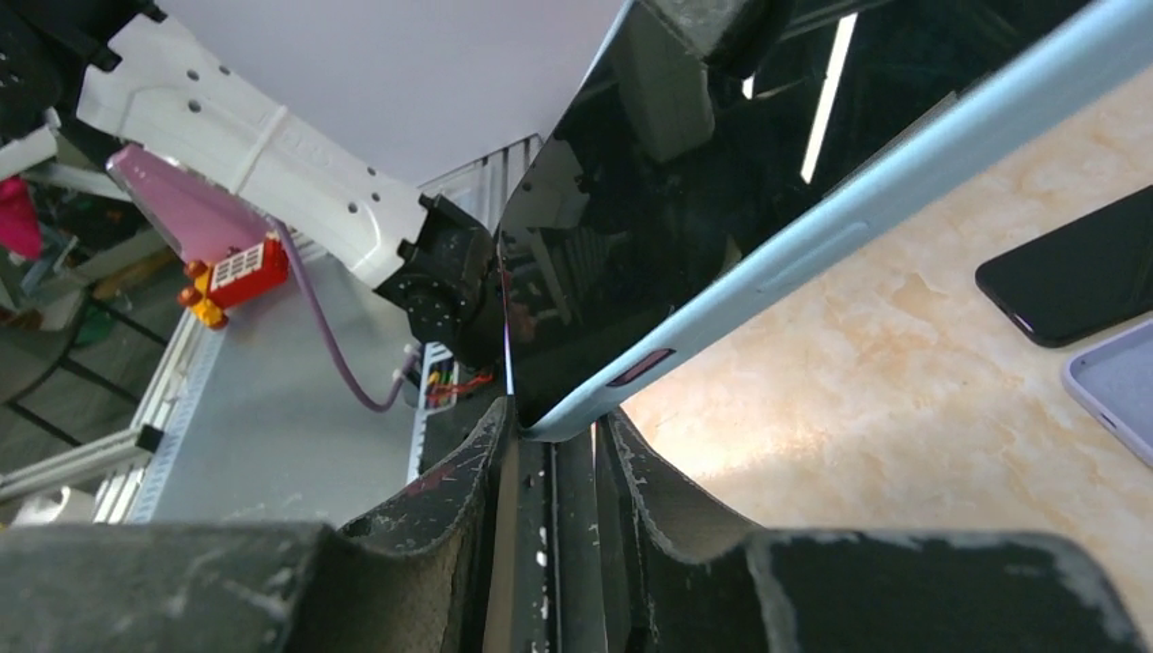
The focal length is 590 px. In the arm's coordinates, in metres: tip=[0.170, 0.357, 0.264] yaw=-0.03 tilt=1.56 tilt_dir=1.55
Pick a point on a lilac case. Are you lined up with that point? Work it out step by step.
Lilac case: at (1107, 377)
Where the gripper would land if lowered vertically: (745, 628)
Gap right in the image: about 0.218 m
Gap up in the image: about 0.102 m
Image right, in the arm's axes = (cos(yaw), sin(yaw)) = (cos(-0.03), sin(-0.03)) = (1.000, -0.030)
Image up, in the arm's axes = (-sin(yaw), cos(yaw)) = (0.030, 1.000)
Move = gap right * image right + gap up * image up = 0.218 * (1.000, -0.030) + 0.102 * (0.030, 1.000) = (0.221, 0.095) m
Target = tip + move = (0.170, 0.357) + (0.221, 0.095) = (0.391, 0.452) m
Distance to move = sqrt(0.221^2 + 0.095^2) = 0.241 m
Lined up (within 0.02 m)? 0.241 >= 0.02, so no
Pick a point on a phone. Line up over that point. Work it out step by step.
Phone: at (1066, 285)
Where the gripper would land if lowered vertically: (745, 628)
Gap right in the image: about 0.225 m
Gap up in the image: about 0.162 m
Image right, in the arm's axes = (cos(yaw), sin(yaw)) = (cos(-0.03), sin(-0.03)) = (1.000, -0.030)
Image up, in the arm's axes = (-sin(yaw), cos(yaw)) = (0.030, 1.000)
Move = gap right * image right + gap up * image up = 0.225 * (1.000, -0.030) + 0.162 * (0.030, 1.000) = (0.230, 0.155) m
Target = tip + move = (0.170, 0.357) + (0.230, 0.155) = (0.400, 0.512) m
Distance to move = sqrt(0.230^2 + 0.155^2) = 0.277 m
Already lined up (within 0.02 m)? 0.277 >= 0.02, so no
